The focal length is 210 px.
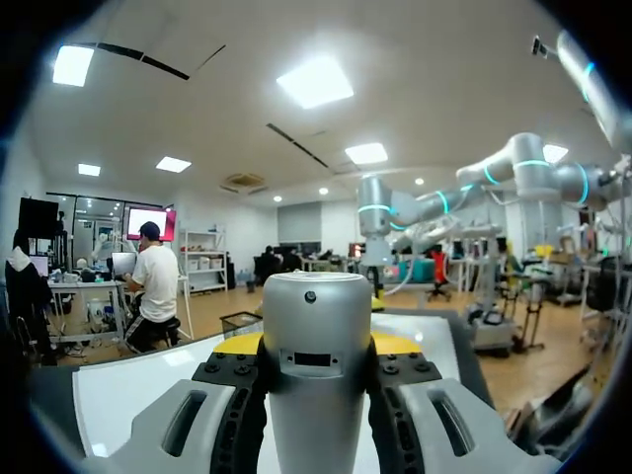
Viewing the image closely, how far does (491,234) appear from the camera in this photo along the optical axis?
1.518m

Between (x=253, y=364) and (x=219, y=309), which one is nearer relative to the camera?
(x=253, y=364)

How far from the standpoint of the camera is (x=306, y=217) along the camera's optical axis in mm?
5920

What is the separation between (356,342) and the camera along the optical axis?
0.077m

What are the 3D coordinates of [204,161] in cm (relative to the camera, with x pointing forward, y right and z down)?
(313.8, -208.9, -149.3)

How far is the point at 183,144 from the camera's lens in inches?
95.62

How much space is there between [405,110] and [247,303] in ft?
13.302

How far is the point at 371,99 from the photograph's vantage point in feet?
6.128

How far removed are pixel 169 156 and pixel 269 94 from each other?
2241 mm

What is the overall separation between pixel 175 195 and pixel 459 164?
6377mm

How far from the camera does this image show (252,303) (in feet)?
12.215

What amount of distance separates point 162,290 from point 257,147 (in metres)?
2.547

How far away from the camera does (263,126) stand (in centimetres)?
238.6

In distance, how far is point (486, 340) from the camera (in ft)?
4.313

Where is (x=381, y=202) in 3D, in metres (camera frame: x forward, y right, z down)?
(0.602, 0.182, -0.124)

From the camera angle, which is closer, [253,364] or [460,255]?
[253,364]

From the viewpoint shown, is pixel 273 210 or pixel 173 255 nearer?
pixel 173 255

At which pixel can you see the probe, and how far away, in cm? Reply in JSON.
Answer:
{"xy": [316, 375], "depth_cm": 7.1}
